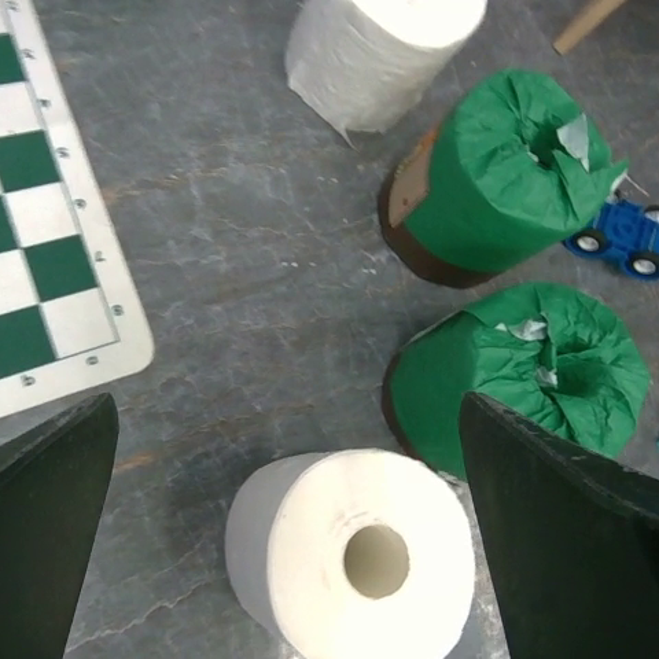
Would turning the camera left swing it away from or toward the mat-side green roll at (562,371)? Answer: away from
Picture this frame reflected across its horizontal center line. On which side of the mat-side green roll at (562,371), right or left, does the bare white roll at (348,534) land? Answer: left
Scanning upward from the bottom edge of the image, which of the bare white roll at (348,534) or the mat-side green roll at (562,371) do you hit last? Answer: the mat-side green roll
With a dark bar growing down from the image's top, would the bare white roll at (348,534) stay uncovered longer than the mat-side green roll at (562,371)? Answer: yes
